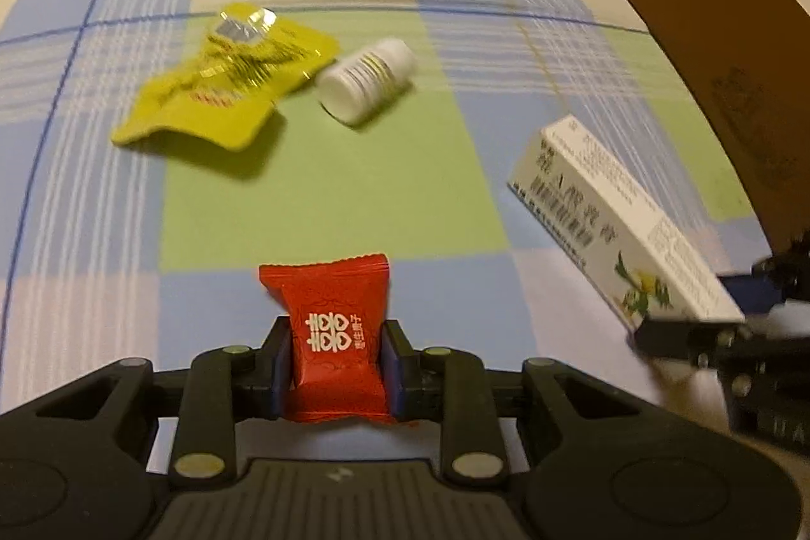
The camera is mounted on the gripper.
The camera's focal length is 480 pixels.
Sliding the camera sideways to centre the yellow pouch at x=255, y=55, which way should it move, right or left?
left
A gripper starting at the camera moves straight at a fixed speed. Which of the red packet at x=337, y=302 or the yellow pouch takes more time to reach?
the yellow pouch
Pushing it toward the image centre, which direction does the yellow pouch go: left or right?
right
If a point cloud filter discards everything beyond a cutoff distance, which of the yellow pouch or the red packet at x=337, y=302 could survive while the other is cut?
the red packet
